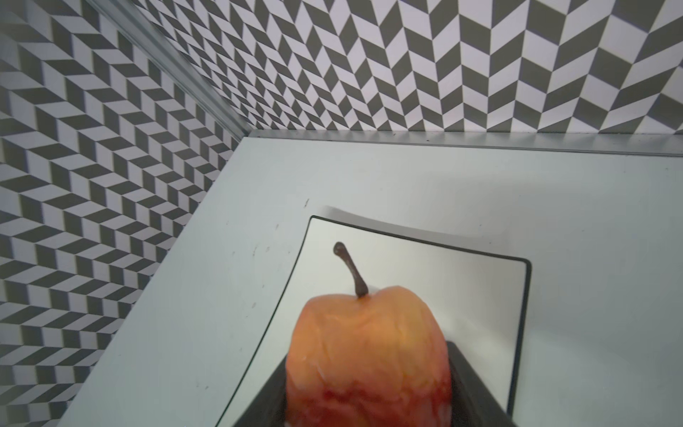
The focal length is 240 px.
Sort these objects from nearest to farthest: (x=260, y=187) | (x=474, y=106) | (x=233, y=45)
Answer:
(x=474, y=106) < (x=233, y=45) < (x=260, y=187)

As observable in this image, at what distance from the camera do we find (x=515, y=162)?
0.816 feet

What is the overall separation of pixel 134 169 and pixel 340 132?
0.368 m

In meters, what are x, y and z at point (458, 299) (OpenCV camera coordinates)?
(0.085, 0.065, 0.202)

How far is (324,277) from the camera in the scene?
26.3 centimetres

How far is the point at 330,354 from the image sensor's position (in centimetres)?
7.2

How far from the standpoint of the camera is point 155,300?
14.17 inches

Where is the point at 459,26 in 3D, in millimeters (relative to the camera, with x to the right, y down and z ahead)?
(83, -146, 195)

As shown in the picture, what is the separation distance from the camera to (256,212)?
0.362m

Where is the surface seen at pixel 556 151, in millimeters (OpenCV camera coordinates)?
(199, -62, 239)

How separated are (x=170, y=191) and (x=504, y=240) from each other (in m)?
0.557

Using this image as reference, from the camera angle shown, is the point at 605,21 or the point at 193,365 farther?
the point at 193,365

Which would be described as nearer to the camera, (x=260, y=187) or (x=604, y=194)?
(x=604, y=194)

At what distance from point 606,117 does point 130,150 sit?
2.076 ft

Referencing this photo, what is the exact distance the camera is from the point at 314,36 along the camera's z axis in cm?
25.3

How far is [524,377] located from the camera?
0.166 metres

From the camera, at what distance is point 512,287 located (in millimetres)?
192

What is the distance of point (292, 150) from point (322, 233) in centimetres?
17.4

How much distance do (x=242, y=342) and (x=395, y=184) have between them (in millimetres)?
245

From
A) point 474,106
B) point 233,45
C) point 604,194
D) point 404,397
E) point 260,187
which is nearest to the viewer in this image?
point 404,397

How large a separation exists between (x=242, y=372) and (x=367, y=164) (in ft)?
0.876

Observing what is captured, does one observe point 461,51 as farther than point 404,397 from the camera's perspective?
Yes

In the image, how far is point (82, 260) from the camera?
15.05 inches
